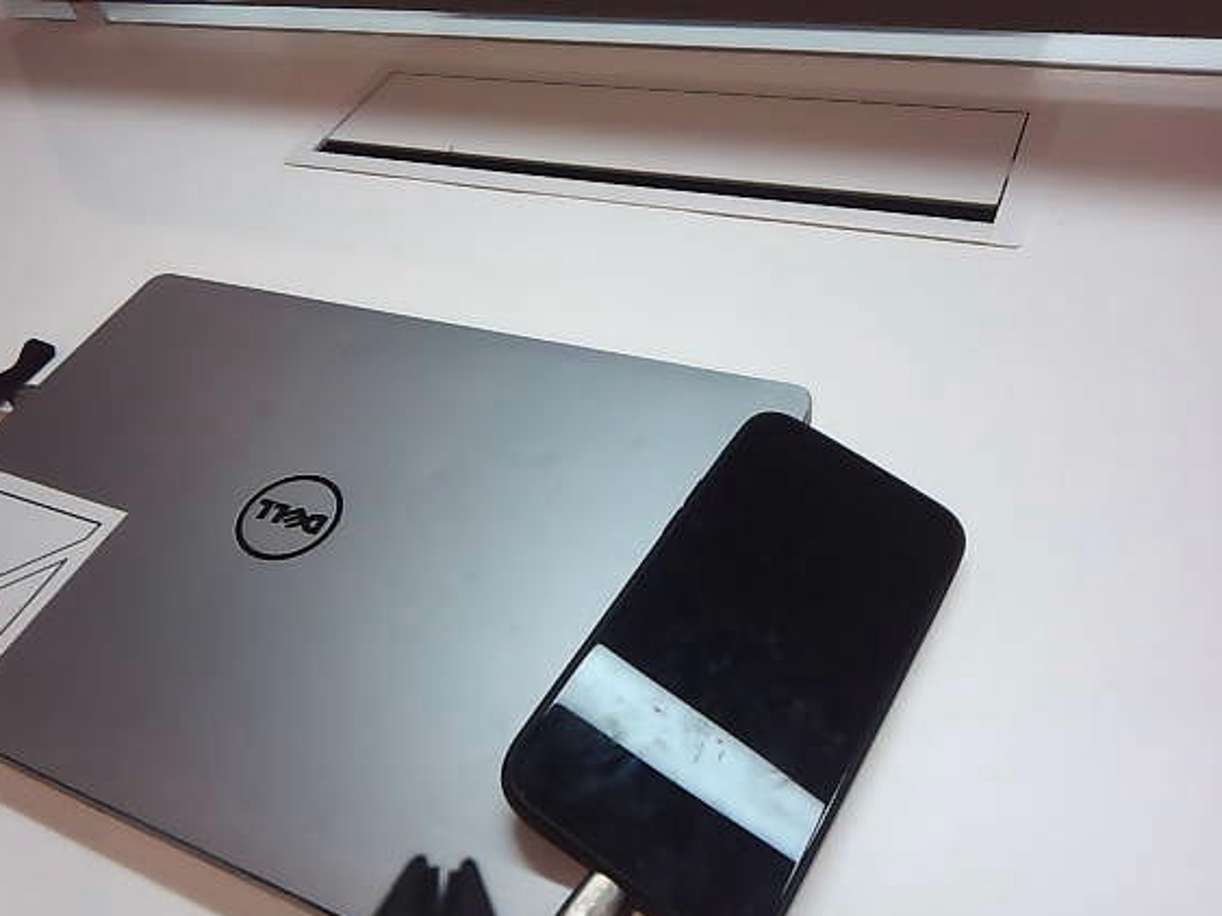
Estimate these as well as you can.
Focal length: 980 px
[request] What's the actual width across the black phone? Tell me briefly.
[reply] Around 0.080 m, I'd say.
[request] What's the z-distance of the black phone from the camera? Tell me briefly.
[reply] Depth: 0.283 m.
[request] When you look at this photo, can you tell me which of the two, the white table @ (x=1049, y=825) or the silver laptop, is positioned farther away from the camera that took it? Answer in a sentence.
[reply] The farther one is the silver laptop.
